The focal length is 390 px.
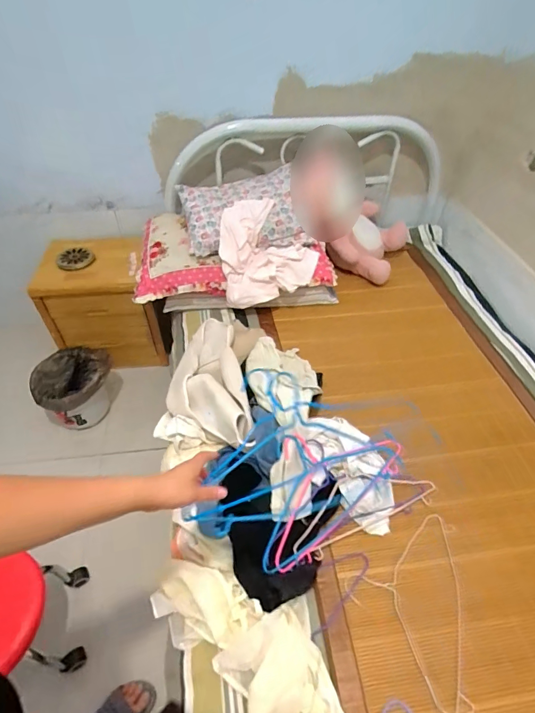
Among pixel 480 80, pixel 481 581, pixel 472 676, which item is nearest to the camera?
pixel 472 676

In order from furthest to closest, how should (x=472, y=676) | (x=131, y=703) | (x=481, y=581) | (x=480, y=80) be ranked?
(x=480, y=80)
(x=131, y=703)
(x=481, y=581)
(x=472, y=676)

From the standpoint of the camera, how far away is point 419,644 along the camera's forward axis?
0.812 m

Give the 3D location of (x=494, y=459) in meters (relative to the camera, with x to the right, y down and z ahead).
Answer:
(0.652, 0.295, 1.112)

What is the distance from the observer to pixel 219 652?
766 millimetres

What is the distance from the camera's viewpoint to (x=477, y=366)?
4.451ft

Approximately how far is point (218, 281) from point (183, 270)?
13.3 centimetres

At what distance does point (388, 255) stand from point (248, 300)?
75.5 cm

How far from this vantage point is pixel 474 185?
1604 millimetres

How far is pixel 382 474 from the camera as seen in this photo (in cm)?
102.7

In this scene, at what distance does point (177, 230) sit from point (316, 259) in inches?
22.23

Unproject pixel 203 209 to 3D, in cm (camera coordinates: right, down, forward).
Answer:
(-24.0, -54.5, 143.8)

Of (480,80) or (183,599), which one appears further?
(480,80)

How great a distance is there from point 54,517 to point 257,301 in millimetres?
1111

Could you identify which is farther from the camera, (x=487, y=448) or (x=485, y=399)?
(x=485, y=399)

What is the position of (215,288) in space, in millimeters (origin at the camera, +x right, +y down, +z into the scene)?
(-193, -254, 1444)

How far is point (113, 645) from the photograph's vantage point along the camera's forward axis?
3.809 feet

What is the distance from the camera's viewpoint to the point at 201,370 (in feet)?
4.156

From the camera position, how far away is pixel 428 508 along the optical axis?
100.6 cm

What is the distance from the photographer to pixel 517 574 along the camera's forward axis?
35.94 inches

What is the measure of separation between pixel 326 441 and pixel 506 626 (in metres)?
0.550

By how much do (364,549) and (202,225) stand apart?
3.804ft

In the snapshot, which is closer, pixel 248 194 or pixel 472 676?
pixel 472 676
